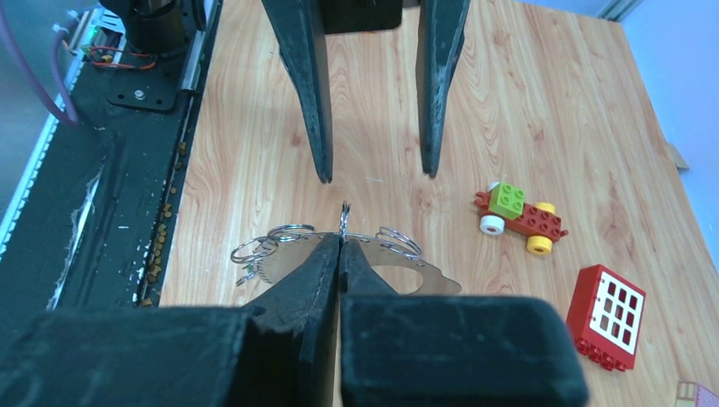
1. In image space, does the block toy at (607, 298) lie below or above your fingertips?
In the picture, the block toy at (607, 298) is below the fingertips.
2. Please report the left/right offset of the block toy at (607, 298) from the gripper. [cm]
Close to 29.0 cm to the right.
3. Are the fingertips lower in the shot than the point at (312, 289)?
No.
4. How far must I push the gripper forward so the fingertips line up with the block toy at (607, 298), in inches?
The block toy at (607, 298): 3.8 in.
